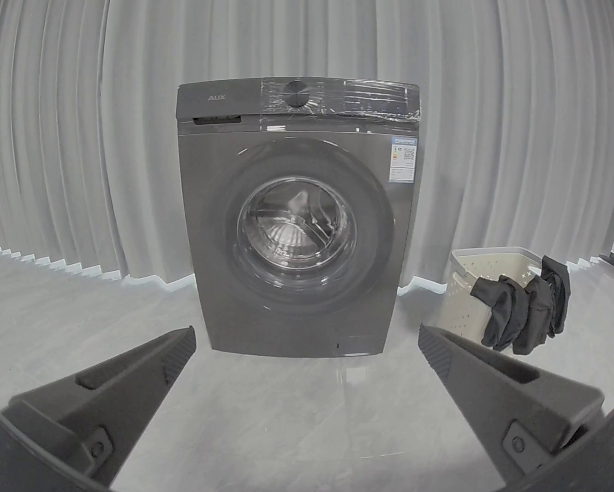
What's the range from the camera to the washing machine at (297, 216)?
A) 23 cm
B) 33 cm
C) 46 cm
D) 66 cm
D)
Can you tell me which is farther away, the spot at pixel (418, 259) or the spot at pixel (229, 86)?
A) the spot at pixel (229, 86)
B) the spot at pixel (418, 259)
B)
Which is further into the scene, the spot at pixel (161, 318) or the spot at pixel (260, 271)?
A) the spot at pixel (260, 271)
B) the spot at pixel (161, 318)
B)
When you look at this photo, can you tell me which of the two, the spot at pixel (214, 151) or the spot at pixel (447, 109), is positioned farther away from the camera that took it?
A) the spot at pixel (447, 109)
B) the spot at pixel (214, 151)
A)
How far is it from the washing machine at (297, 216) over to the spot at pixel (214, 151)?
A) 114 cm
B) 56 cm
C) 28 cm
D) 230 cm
C)
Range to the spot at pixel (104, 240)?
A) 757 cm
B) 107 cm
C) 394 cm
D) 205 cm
B)
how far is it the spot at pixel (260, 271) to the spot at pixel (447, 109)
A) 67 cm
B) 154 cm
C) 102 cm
C)
